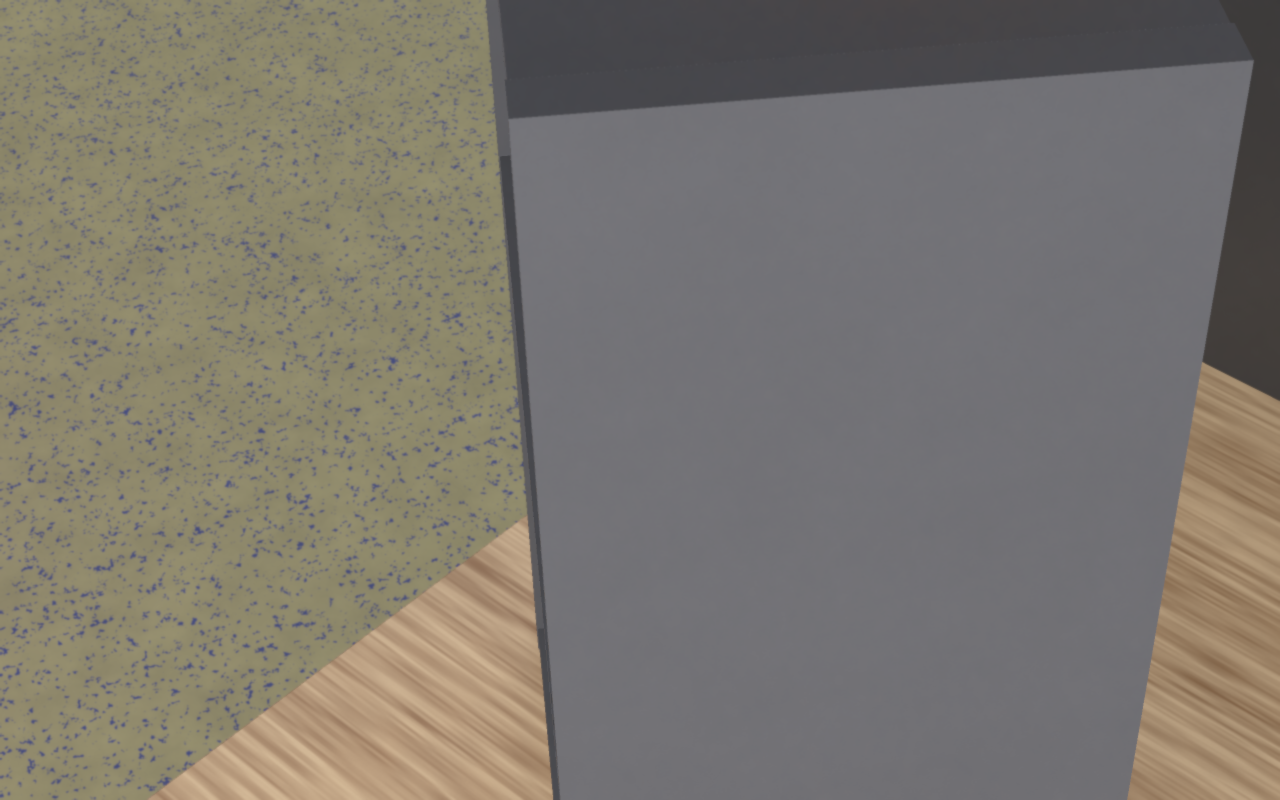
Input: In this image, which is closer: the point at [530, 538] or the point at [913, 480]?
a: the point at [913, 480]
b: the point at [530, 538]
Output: a
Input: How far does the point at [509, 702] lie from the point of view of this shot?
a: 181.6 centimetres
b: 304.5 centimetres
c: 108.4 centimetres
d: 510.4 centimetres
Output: c
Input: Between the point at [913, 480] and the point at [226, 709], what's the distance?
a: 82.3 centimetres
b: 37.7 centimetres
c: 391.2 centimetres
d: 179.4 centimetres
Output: d
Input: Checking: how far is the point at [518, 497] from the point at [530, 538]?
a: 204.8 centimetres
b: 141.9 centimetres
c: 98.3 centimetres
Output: b
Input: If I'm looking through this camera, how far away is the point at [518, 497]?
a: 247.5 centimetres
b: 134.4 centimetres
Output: a
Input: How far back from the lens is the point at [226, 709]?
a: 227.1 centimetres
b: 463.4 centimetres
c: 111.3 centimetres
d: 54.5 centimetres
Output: a
